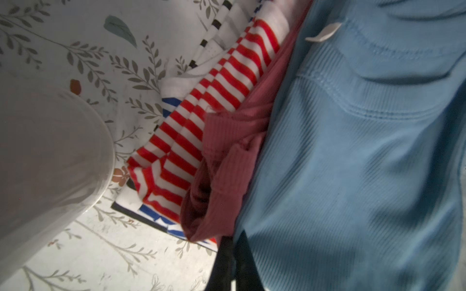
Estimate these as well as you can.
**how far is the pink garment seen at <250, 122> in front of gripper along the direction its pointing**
2.3cm.

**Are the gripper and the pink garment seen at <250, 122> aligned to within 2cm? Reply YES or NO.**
NO.

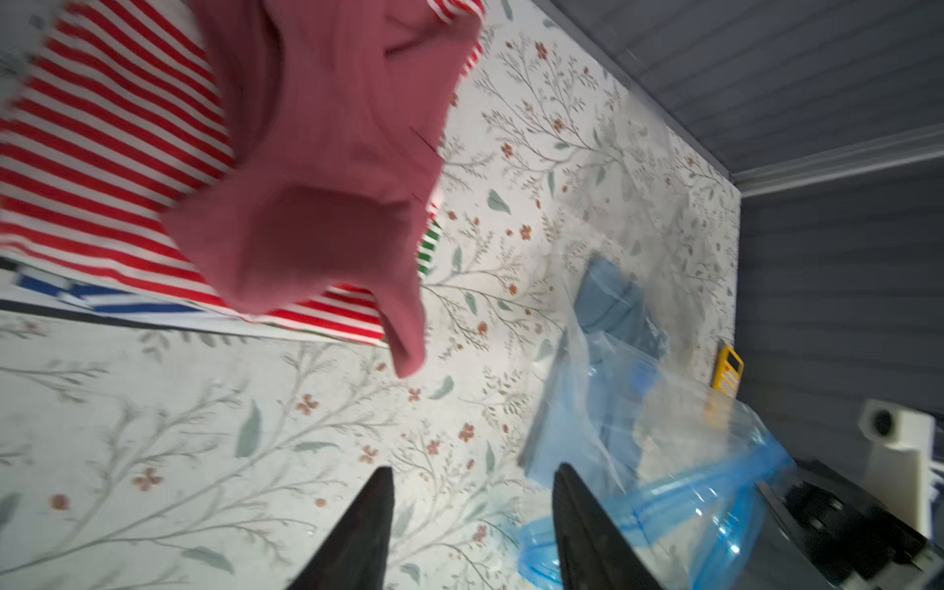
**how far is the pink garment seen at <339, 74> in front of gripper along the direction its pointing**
16.9cm.

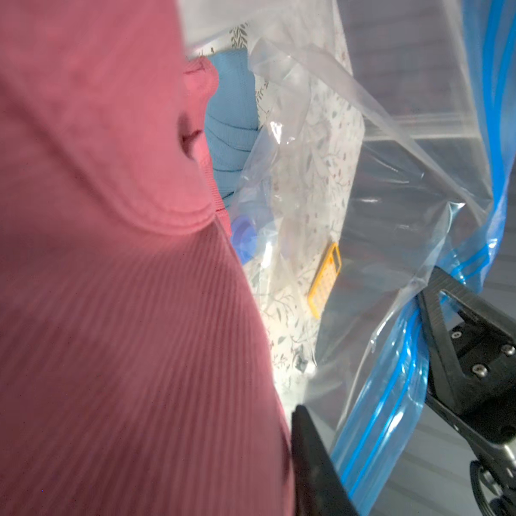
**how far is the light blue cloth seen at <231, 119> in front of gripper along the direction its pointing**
25.5cm.

